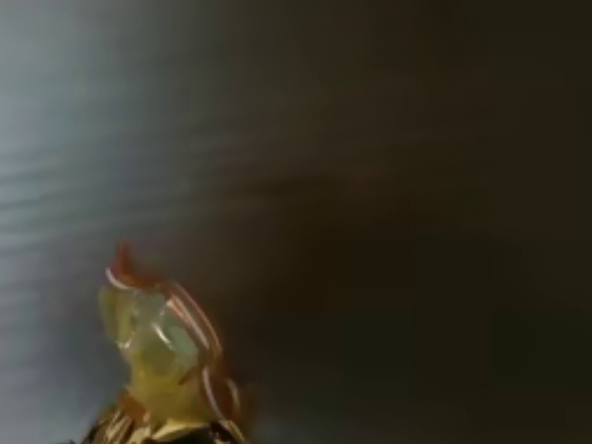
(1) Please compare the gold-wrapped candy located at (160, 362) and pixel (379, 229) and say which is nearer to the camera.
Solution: the gold-wrapped candy located at (160, 362)
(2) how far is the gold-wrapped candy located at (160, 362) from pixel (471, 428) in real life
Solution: 9.2 cm
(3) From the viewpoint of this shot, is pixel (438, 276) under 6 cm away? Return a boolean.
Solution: false
